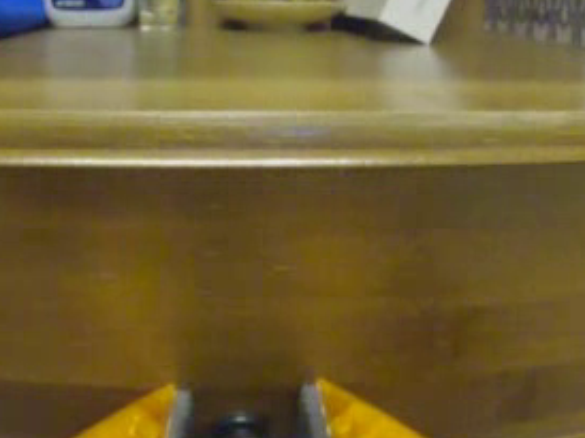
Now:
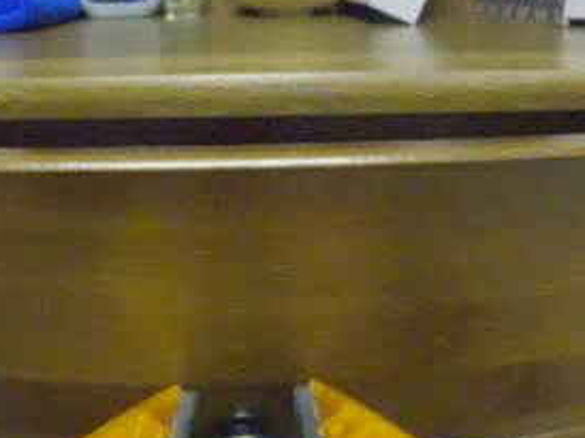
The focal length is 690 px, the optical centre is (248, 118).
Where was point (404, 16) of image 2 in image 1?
[417, 33]
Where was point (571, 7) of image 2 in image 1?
out of view
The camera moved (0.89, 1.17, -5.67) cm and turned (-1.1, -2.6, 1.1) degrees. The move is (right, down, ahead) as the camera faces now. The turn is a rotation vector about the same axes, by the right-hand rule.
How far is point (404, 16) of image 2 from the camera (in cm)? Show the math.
Same point in image 1: (417, 33)
Lens distortion: too large to triangulate
Depth by eye ~ 39.0 cm
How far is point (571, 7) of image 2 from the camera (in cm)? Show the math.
Same point in image 1: out of view, so can't triangulate
Depth by eye ~ 38.1 cm
